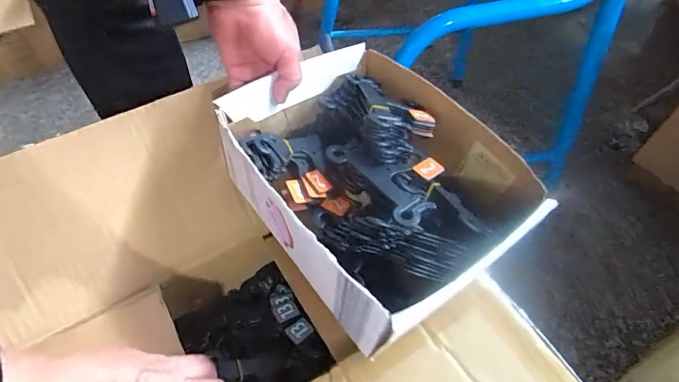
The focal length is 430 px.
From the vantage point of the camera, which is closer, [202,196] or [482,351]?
[482,351]

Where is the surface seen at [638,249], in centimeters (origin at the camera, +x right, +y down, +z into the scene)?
(46.5, 9.1, 67.2)

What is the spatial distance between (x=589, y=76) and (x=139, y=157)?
0.499 metres

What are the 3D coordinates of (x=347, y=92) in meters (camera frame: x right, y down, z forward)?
(0.008, -0.097, 0.426)

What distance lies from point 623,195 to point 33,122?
110.1 centimetres

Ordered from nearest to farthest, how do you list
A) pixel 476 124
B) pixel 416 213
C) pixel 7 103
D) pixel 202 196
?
pixel 416 213, pixel 476 124, pixel 202 196, pixel 7 103

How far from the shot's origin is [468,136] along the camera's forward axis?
1.278ft

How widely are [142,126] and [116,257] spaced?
4.84 inches

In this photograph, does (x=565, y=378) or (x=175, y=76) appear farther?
(x=175, y=76)

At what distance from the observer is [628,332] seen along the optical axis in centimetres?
59.5

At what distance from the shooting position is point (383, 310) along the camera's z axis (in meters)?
0.266

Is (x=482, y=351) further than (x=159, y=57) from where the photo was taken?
No

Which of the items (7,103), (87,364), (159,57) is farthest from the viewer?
(7,103)

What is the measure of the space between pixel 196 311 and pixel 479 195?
0.300 metres

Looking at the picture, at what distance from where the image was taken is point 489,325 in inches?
14.40

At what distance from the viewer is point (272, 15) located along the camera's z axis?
359mm

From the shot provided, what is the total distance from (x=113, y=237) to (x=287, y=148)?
0.575 feet

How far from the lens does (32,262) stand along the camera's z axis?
1.212 ft

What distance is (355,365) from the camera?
352mm

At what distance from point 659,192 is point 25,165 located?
818mm

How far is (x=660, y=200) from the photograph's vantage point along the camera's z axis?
664 mm

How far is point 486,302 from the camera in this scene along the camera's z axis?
376 mm

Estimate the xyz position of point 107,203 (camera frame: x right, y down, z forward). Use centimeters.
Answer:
(-20.9, 1.1, 38.9)
